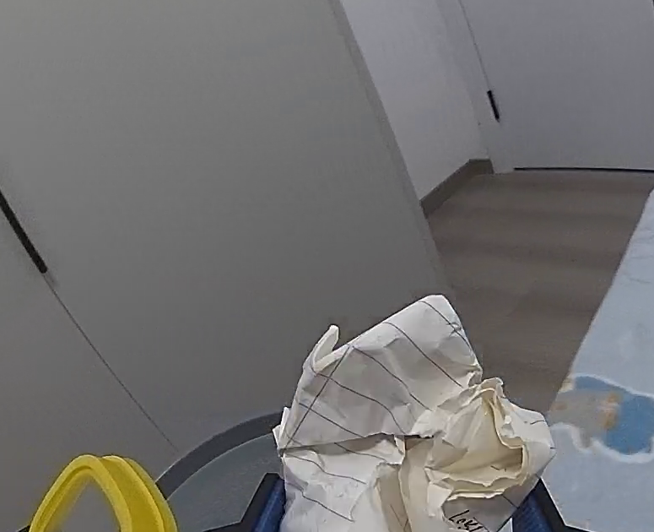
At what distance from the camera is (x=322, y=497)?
0.099m

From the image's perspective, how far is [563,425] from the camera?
0.267 m

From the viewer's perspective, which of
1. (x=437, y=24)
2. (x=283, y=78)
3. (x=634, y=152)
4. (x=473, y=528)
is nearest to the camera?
(x=473, y=528)

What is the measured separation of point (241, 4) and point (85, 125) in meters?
0.247

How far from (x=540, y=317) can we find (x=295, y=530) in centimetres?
105.9

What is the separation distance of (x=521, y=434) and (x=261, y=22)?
639 mm

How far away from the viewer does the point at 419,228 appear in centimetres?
83.5

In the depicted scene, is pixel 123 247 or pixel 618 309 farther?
pixel 123 247

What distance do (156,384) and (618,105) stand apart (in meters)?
1.433

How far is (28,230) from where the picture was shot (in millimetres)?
465

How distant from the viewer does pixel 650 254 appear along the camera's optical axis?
0.363 m

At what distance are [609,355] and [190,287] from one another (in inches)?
17.80

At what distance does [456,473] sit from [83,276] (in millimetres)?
502

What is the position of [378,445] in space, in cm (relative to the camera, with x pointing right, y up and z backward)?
(1.0, -3.7, -10.2)

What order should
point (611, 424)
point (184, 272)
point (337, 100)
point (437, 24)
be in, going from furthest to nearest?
1. point (437, 24)
2. point (337, 100)
3. point (184, 272)
4. point (611, 424)

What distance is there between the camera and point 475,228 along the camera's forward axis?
150.8 centimetres

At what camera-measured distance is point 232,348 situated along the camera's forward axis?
2.072 feet

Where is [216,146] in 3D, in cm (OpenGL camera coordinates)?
(-13.2, 14.3, -59.7)

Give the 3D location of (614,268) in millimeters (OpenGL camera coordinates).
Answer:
(664, 15, -1079)

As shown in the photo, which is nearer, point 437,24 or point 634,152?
point 634,152

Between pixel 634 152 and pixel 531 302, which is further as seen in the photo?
pixel 634 152

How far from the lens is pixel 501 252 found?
132.9cm

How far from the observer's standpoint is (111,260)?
52.8 centimetres
